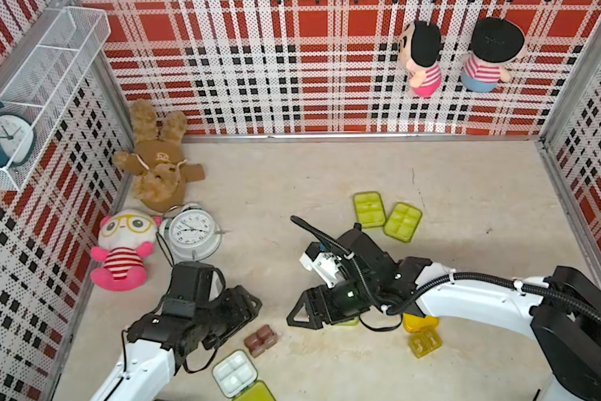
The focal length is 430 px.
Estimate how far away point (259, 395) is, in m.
0.81
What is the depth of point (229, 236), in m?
1.05
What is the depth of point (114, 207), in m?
1.15
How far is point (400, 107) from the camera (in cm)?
124.0
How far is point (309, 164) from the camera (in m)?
1.19
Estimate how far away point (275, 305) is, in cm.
91.0
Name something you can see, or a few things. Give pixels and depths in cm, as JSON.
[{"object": "green pillbox white tray", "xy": [401, 224], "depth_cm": 103.3}, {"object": "small yellow transparent pillbox", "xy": [421, 344], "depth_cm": 85.1}, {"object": "blue dressed hanging doll", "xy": [495, 41], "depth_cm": 93.9}, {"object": "brown teddy bear", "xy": [158, 164], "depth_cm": 104.3}, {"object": "pink dressed hanging doll", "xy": [421, 46], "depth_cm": 99.0}, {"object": "white wire shelf basket", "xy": [37, 92], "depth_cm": 78.9}]
